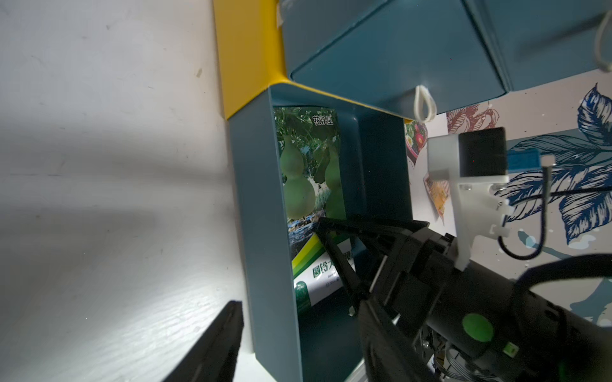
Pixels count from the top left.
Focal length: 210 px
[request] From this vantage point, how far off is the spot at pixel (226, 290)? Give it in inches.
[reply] 6 in
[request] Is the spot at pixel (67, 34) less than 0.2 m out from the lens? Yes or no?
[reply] yes
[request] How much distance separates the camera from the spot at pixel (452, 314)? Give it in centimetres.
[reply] 13 cm
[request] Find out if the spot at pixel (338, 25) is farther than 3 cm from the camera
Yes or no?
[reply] yes
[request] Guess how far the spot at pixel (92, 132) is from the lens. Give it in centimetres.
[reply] 12 cm
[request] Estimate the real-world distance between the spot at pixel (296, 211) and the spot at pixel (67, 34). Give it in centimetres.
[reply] 17 cm
